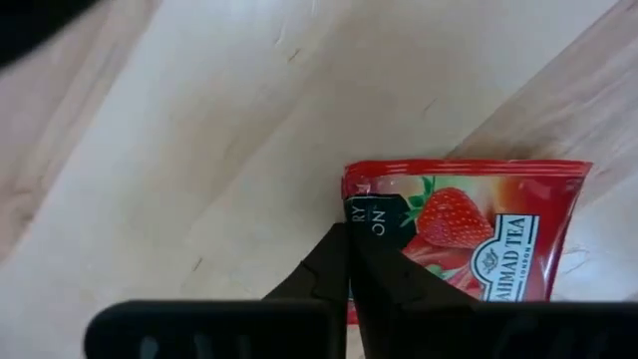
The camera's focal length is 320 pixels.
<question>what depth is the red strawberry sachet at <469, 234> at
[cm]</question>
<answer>10.1</answer>
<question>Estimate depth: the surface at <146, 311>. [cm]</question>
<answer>3.5</answer>
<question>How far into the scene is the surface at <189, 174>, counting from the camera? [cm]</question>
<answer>10.2</answer>
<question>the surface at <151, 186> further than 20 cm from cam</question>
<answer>no</answer>
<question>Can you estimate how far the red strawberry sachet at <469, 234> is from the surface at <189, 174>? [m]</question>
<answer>0.090</answer>
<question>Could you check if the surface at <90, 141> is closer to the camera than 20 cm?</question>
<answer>yes</answer>
